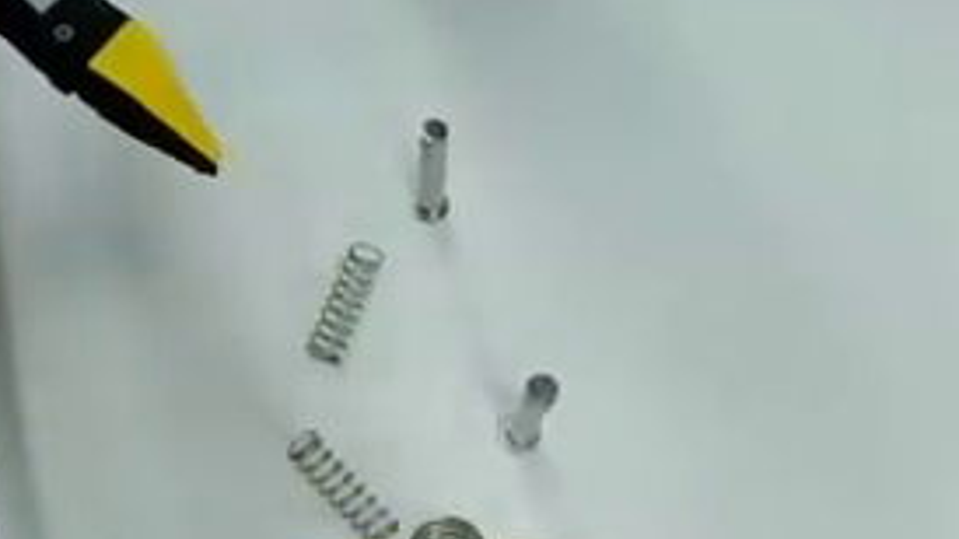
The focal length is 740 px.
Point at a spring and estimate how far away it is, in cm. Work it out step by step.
Position in the image: (365, 260)
Edge pixels: (323, 357), (368, 247)
Span in pixels = sqrt((368 - 323)**2 + (357 - 247)**2) = 119 px
Physical span ~ 5.3 cm
Distance = focal length * physical span / span in pixels = 740 * 5.3 / 119 = 33.0 cm
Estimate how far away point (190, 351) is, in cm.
30.3
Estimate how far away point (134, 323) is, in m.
0.309
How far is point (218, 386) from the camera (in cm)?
29.6
